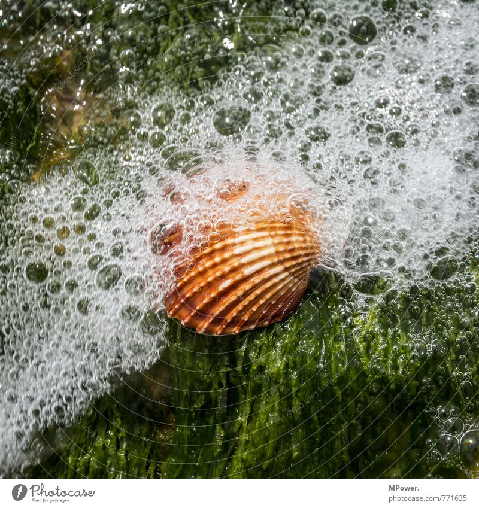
What depth would a depth sensor at the camera report for the seashell at pixel 244,274, in centimeters? Just the number.
Answer:
14.9
